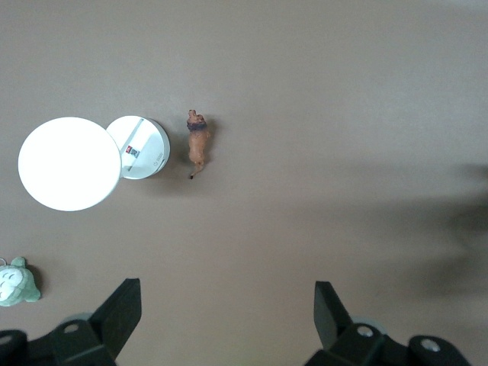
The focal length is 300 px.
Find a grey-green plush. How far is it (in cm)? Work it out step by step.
Location: (15, 284)
Endpoints: (13, 259), (21, 302)
Size in pixels = √((21 - 13)² + (302 - 259)²) = 44 px
Physical size ≈ 9.1 cm
Distance = focal length · physical size / size in pixels = 300 · 9.1 / 44 = 62.0 cm
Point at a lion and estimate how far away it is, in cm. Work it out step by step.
Location: (199, 142)
Endpoints: (188, 144), (207, 143)
Size in pixels = √((207 - 188)² + (144 - 143)²) = 19 px
Physical size ≈ 3.3 cm
Distance = focal length · physical size / size in pixels = 300 · 3.3 / 19 = 52.1 cm
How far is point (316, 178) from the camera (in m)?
0.579
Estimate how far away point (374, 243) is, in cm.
59.8
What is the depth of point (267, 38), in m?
0.538
